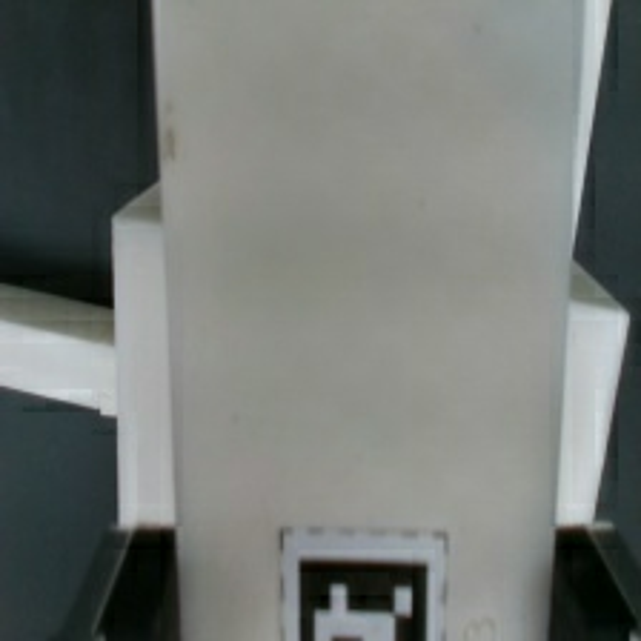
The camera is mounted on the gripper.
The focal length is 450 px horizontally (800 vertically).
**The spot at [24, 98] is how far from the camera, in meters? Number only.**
0.236

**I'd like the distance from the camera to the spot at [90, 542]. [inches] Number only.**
10.9

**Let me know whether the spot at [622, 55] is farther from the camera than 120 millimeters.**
Yes.

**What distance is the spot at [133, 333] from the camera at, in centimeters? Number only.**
11.4

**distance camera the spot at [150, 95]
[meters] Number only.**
0.233

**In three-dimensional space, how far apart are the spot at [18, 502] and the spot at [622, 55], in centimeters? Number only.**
36.0

